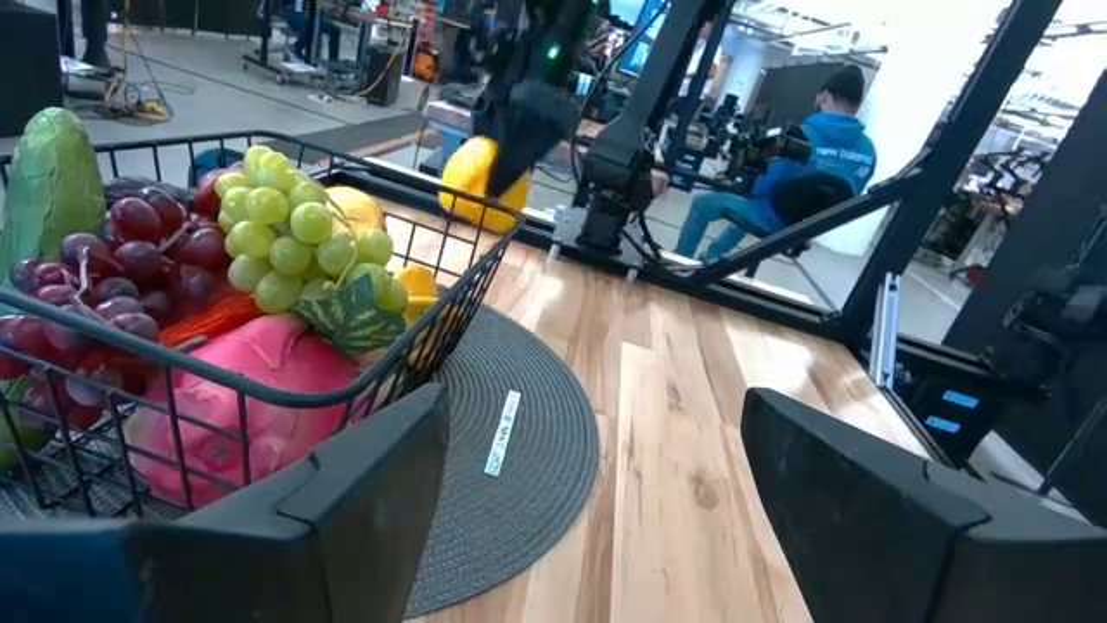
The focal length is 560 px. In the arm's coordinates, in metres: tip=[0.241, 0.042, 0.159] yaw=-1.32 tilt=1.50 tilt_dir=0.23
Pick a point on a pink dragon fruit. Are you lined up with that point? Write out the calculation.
Pink dragon fruit: at (267, 352)
Spot straight below the gripper: below the image
Gap right in the image ~ -0.120 m
Gap up in the image ~ 0.126 m
Image right, in the arm's axes = (cos(yaw), sin(yaw)) = (cos(-1.32), sin(-1.32)) = (0.248, -0.969)
Image up, in the arm's axes = (-sin(yaw), cos(yaw)) = (0.969, 0.248)
Move = gap right * image right + gap up * image up = -0.120 * (0.248, -0.969) + 0.126 * (0.969, 0.248) = (0.092, 0.148) m
Target = tip + move = (0.241, 0.042) + (0.092, 0.148) = (0.333, 0.190) m
Distance to move = sqrt(0.092**2 + 0.148**2) = 0.174 m
Lined up (within 0.02 m)? 0.174 >= 0.02, so no
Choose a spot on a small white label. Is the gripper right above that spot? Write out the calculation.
Small white label: at (502, 438)
Spot straight below the gripper: below the image
Gap right in the image ~ -0.001 m
Gap up in the image ~ 0.225 m
Image right, in the arm's axes = (cos(yaw), sin(yaw)) = (cos(-1.32), sin(-1.32)) = (0.248, -0.969)
Image up, in the arm's axes = (-sin(yaw), cos(yaw)) = (0.969, 0.248)
Move = gap right * image right + gap up * image up = -0.001 * (0.248, -0.969) + 0.225 * (0.969, 0.248) = (0.218, 0.057) m
Target = tip + move = (0.241, 0.042) + (0.218, 0.057) = (0.459, 0.099) m
Distance to move = sqrt(0.218**2 + 0.057**2) = 0.225 m
Lined up (within 0.02 m)? 0.225 >= 0.02, so no
